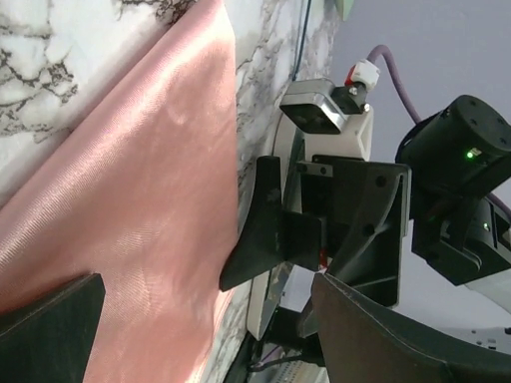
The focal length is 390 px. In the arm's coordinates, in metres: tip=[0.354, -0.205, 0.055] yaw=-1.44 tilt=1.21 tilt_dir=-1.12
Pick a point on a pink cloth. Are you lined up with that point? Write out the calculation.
Pink cloth: at (132, 202)
Where the gripper would land if it went straight down: (117, 259)
Error right in the picture ≈ 0.013 m
Error up in the picture ≈ 0.021 m
Picture right, in the arm's axes = (cos(yaw), sin(yaw)) = (cos(-1.44), sin(-1.44)) = (0.130, -0.991)
Picture up, in the arm's axes = (-sin(yaw), cos(yaw)) = (0.991, 0.130)
Move = error right * picture right + error up * picture up = 0.013 * (0.130, -0.991) + 0.021 * (0.991, 0.130) = (0.023, -0.010) m
Target = tip + move = (0.354, -0.205) + (0.023, -0.010) = (0.377, -0.215) m
Distance to move = sqrt(0.023^2 + (-0.010)^2) = 0.025 m
Lined up (within 0.02 m)? 0.025 >= 0.02, so no
